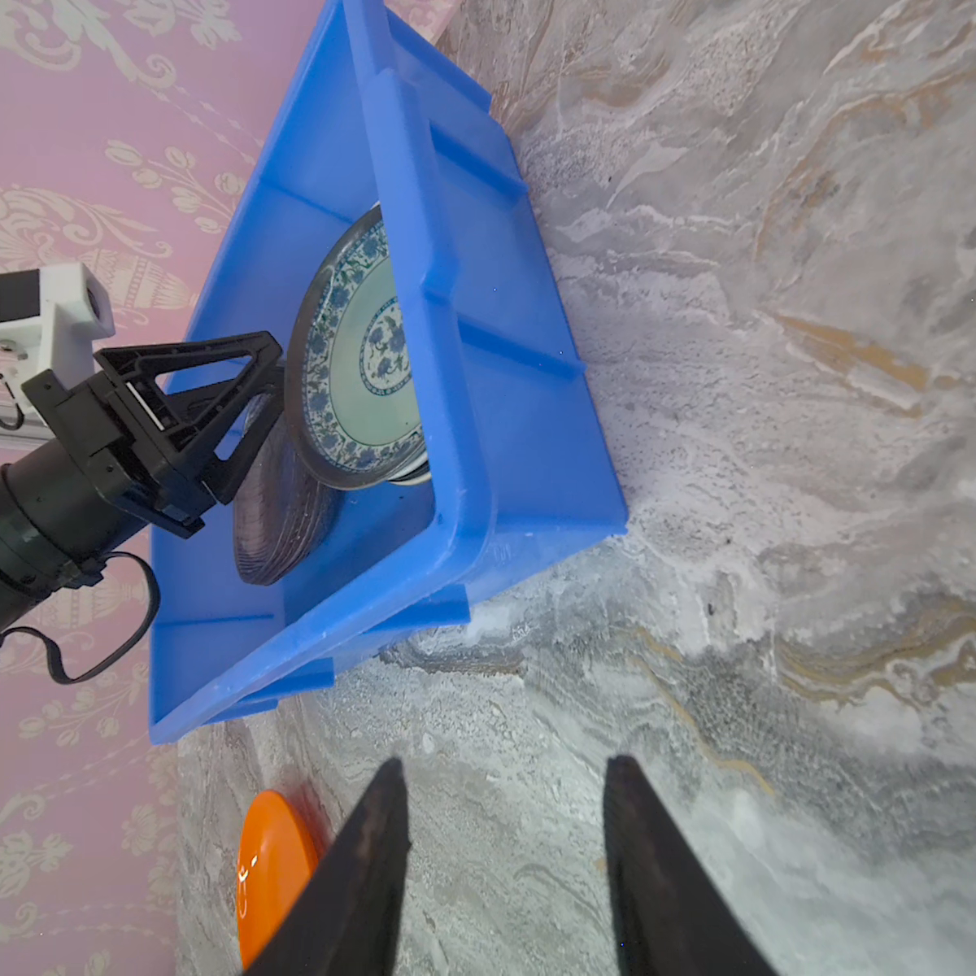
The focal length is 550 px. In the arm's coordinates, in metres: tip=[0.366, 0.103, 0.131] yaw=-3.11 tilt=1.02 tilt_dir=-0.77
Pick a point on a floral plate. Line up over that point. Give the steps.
Floral plate: pixel (355, 421)
Where the gripper would land: (780, 698)
Error right in the picture ~ -0.201 m
Error up in the picture ~ 0.119 m
Picture right, in the arm's axes = (cos(yaw), sin(yaw)) = (cos(-3.11), sin(-3.11)) = (-1.000, -0.032)
Picture up, in the arm's axes = (-sin(yaw), cos(yaw)) = (0.032, -1.000)
Move = error right * picture right + error up * picture up = -0.201 * (-1.000, -0.032) + 0.119 * (0.032, -1.000) = (0.205, -0.113) m
Target = tip + move = (0.366, 0.103) + (0.205, -0.113) = (0.571, -0.010) m
Distance to move = sqrt(0.205**2 + (-0.113)**2) = 0.234 m
Already lined up (within 0.02 m)? 0.234 >= 0.02, so no
